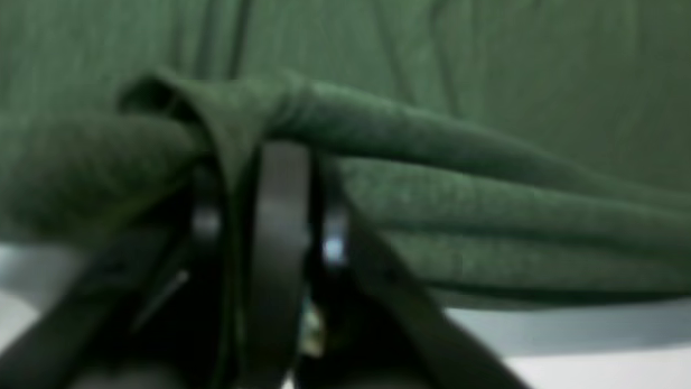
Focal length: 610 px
depth check: pixel [461, 113] beyond pixel [225, 28]?

Yes

Let me know the depth of pixel [132, 64].

About 22.2 centimeters

In terms of distance to the camera, which is greater: pixel [82, 340] or pixel [682, 70]?

Pixel [682, 70]

